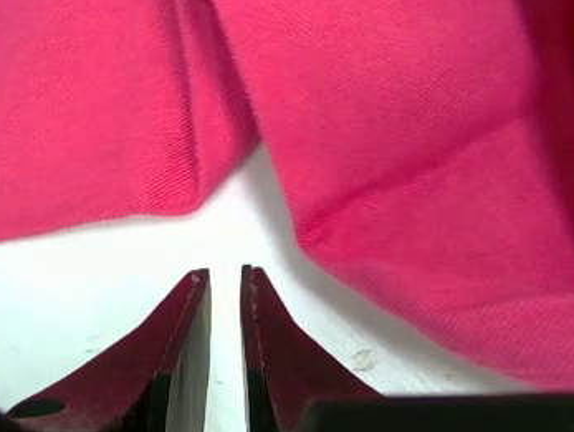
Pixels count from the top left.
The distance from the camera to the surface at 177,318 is 0.110 m.
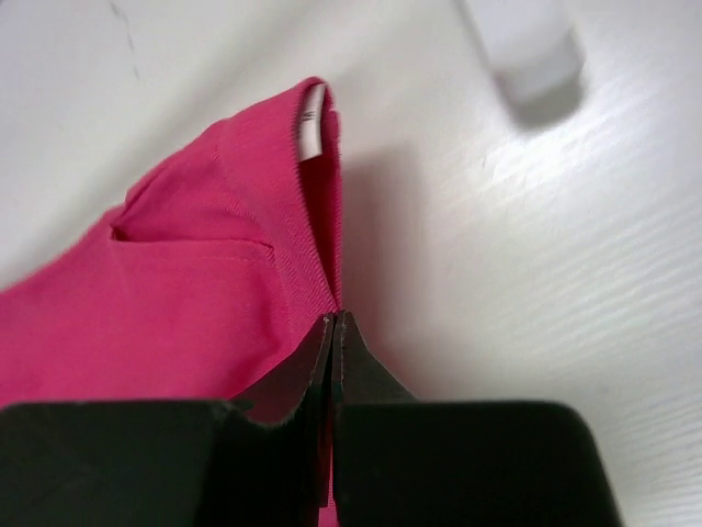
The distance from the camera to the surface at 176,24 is 0.272 m.
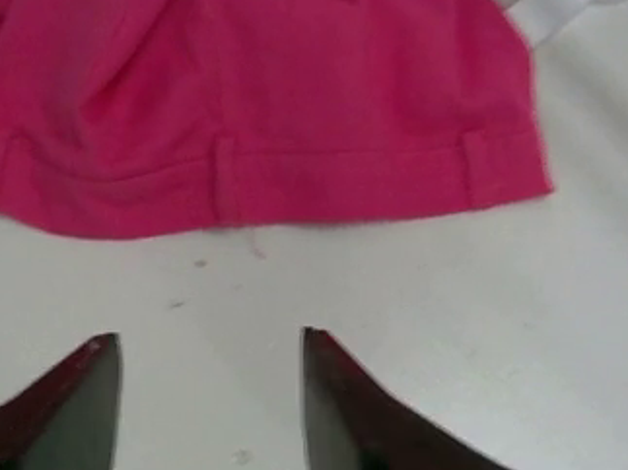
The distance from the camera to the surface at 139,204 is 0.430 m.
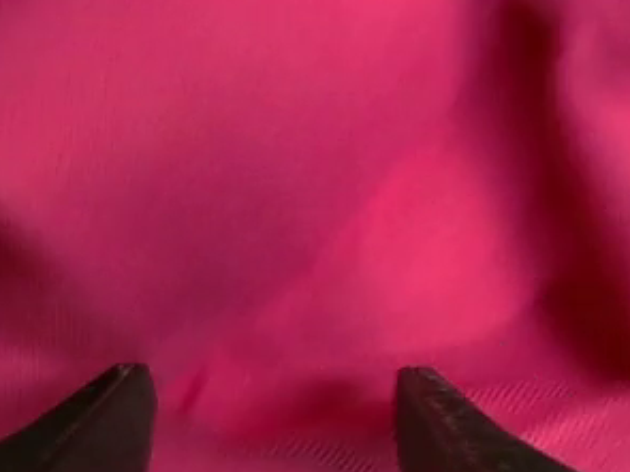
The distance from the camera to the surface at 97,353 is 0.158 m.
